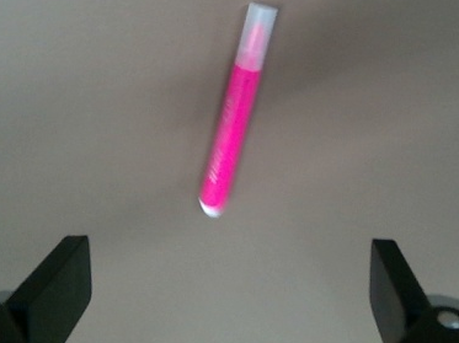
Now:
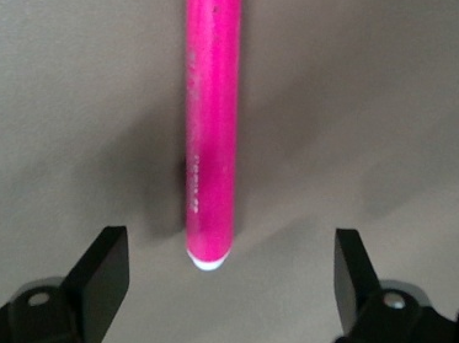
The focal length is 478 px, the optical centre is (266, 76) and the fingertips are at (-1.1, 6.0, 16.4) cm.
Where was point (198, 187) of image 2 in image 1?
[216, 167]
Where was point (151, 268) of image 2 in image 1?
[172, 205]
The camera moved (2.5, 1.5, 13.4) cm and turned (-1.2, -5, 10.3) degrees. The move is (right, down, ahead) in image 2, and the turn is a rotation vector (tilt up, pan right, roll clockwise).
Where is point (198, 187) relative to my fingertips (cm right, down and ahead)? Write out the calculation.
Same point in image 1: (216, 167)
Lens distortion: small
Corrected for the turn = (216, 167) rotated by (1.2, 5, -10.3) degrees = (274, 160)
Disparity in x = 274 − 198 = 76 px
Pixels from centre = 274 − 266 = 8 px
Depth = (focal length × move right − pixels from centre × move ahead) / disparity = (478 × 2.5 − 8 × 13.4) / 76 = (1195 − 107.2) / 76 = 1087.8 / 76 = 14.3 cm
Right of the camera = (x − centre x) × depth / focal length = (198 − 266) × 14.3 / 478 = -2.0 cm
Down from the camera = (y − centre y) × depth / focal length = (187 − 76) × 14.3 / 478 = 3.3 cm
From the fingertips = (right, down, depth) − fingertips = (-2.0, 3.3, 14.3) − (-1.1, 6.0, 16.4) = (-0.9, -2.7, -2.1) cm
If I closed now, would that point be between the fingertips? no
